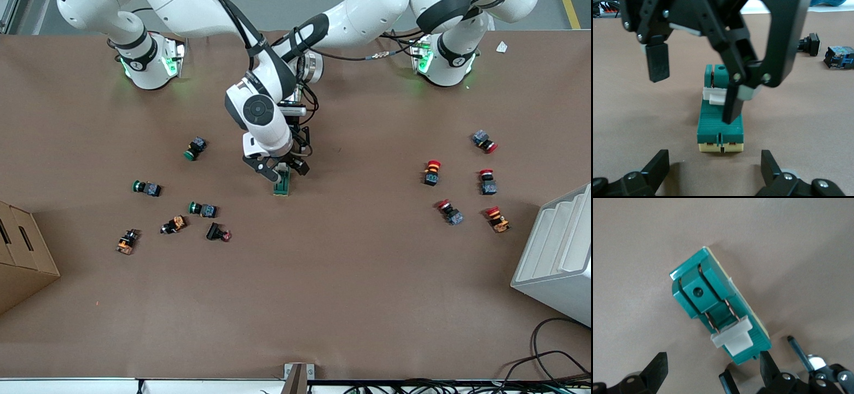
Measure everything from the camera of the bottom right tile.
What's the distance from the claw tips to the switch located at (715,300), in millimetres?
66 mm
